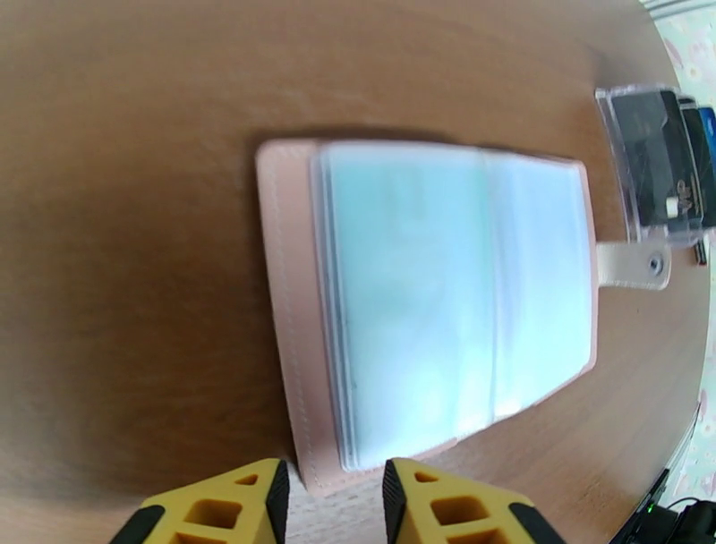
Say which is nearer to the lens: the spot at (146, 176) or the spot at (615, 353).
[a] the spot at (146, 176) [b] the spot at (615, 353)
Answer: [a]
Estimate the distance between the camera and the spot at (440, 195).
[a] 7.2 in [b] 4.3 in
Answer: [b]
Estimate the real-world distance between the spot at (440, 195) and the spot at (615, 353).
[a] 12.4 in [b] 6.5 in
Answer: [b]
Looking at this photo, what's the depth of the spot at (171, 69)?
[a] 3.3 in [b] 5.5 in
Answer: [a]
